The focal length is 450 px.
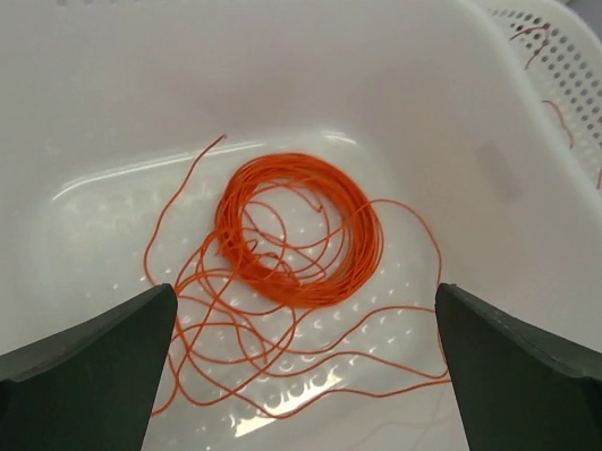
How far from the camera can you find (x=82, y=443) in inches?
3.50

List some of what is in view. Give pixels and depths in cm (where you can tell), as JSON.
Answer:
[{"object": "white tub", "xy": [488, 101], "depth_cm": 30.4}, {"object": "tightly wound ring coil", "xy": [365, 237]}]

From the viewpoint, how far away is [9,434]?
2.68 inches

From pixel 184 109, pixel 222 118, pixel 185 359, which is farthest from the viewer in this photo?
pixel 222 118

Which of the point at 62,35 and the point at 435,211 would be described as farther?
the point at 435,211

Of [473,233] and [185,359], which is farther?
[473,233]

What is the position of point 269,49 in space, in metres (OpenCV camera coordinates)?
(-0.021, -0.117, 0.299)

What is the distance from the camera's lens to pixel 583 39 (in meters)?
0.46

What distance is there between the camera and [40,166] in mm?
272

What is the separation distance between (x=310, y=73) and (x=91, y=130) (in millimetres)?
157

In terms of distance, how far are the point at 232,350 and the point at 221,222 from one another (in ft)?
0.30

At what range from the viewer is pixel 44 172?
278 mm

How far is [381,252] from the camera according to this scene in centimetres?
36.5

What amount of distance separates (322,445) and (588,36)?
473 mm

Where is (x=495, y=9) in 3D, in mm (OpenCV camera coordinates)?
(193, -214, 442)

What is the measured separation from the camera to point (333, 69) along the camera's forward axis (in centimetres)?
33.5

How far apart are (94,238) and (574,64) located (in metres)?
0.49

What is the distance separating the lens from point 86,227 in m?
0.30
